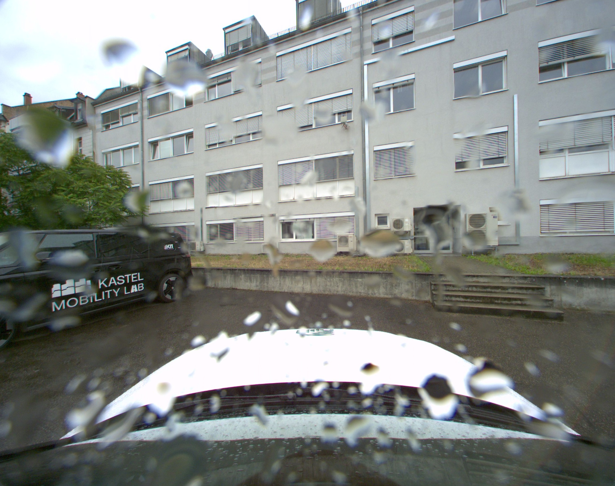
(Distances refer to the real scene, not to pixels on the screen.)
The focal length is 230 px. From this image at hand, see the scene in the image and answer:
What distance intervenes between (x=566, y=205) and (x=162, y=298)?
14303mm

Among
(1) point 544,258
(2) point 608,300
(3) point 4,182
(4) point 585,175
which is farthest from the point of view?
(3) point 4,182

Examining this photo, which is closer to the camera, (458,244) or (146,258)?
(146,258)

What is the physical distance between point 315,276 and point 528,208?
927 centimetres

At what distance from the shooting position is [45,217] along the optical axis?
13193mm

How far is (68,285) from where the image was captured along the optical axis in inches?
163

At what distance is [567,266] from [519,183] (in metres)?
4.99

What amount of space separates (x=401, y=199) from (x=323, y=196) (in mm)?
3864

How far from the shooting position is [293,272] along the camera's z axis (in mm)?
6706

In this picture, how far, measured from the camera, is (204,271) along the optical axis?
7868mm

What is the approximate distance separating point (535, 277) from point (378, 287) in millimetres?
3212

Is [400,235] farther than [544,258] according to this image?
Yes

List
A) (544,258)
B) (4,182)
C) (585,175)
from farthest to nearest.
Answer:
1. (4,182)
2. (585,175)
3. (544,258)

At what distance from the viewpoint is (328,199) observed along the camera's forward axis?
471 inches

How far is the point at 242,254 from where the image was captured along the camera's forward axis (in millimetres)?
13731

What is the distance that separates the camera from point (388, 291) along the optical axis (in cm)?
584

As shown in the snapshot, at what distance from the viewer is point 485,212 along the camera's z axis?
365 inches

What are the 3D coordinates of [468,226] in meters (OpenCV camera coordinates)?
(6.40, -0.60, 9.40)

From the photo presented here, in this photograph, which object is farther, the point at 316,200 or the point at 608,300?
the point at 316,200

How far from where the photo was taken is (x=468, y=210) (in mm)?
9888

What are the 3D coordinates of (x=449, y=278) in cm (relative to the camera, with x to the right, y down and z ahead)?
(320, 86, 536)

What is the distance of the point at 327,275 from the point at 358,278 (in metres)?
0.86

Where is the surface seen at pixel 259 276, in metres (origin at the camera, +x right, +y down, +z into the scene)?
(-1.61, 1.05, 7.10)
